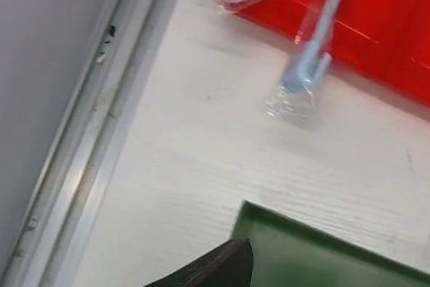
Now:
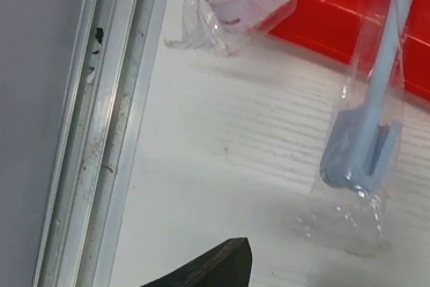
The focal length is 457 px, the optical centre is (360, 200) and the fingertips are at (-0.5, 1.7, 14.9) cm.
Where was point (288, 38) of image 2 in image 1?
[260, 20]
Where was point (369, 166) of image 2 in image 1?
[311, 73]
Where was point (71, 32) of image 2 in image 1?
[93, 25]
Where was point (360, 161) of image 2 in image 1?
[306, 69]
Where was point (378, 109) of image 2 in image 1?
[317, 43]
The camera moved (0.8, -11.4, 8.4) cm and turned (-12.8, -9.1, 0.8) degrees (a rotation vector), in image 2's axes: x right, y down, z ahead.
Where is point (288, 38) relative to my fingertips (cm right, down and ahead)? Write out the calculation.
Same point in image 1: (260, 20)
Lens distortion: small
Without the rotation = (260, 20) rotated by (12.8, 9.1, -0.8) degrees = (323, -104)
Shift in y = -104 - 38 = -142 px
Pixels from centre = -104 - 200 = -304 px
Depth = (focal length * move down - pixels from centre * move ahead) / shift = (457 * (-11.4) - (-304) * 8.4) / (-142) = (-5209.8 - (-2553.6)) / (-142) = -2656.2 / (-142) = 18.7 cm
Right of the camera = (x - centre x) * depth / focal length = (288 - 360) * 18.7 / 457 = -2.9 cm
Down from the camera = (y - centre y) * depth / focal length = (38 - 200) * 18.7 / 457 = -6.6 cm
From the fingertips = (right, down, depth) - fingertips = (-2.9, -6.6, 18.7) - (-0.5, 1.7, 14.9) = (-2.4, -8.3, 3.8) cm
If I closed now, would that point be between the fingertips? no
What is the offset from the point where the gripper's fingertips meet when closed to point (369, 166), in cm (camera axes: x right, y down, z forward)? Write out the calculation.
Same point in image 1: (311, 73)
Lens distortion: small
Without the rotation = (311, 73) rotated by (12.8, 9.1, -0.8) degrees = (380, -45)
Shift in y = -45 - 166 = -211 px
Pixels from centre = -45 - 200 = -245 px
Depth = (focal length * move down - pixels from centre * move ahead) / shift = (457 * (-11.4) - (-245) * 8.4) / (-211) = (-5209.8 - (-2058)) / (-211) = -3151.8 / (-211) = 14.9 cm
Right of the camera = (x - centre x) * depth / focal length = (369 - 360) * 14.9 / 457 = 0.3 cm
Down from the camera = (y - centre y) * depth / focal length = (166 - 200) * 14.9 / 457 = -1.1 cm
From the fingertips = (right, down, depth) - fingertips = (0.3, -1.1, 14.9) - (-0.5, 1.7, 14.9) = (0.8, -2.8, 0.0) cm
If I closed now, would that point be between the fingertips? no
